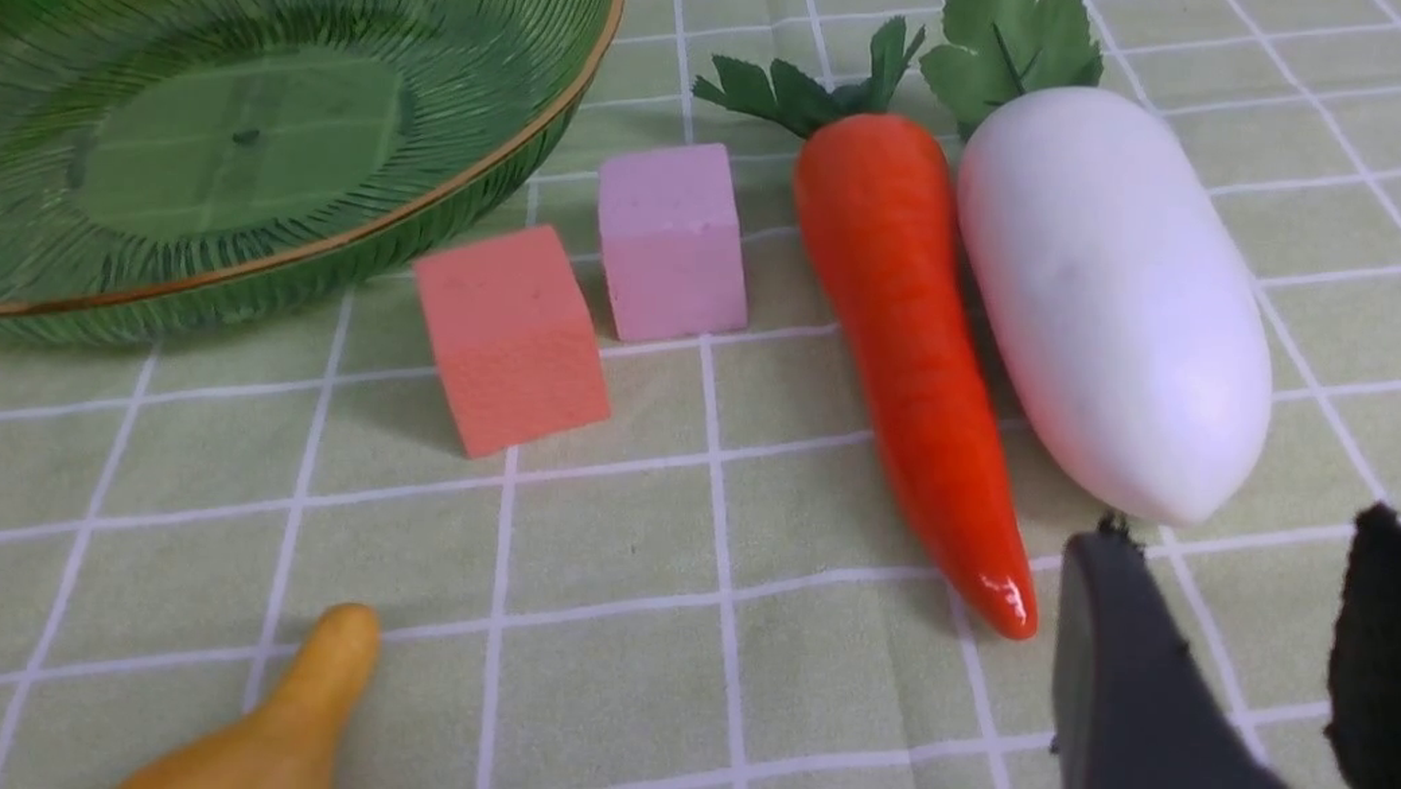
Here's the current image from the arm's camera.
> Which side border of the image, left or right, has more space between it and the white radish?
left
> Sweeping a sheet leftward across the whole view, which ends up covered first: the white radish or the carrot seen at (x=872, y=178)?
the white radish
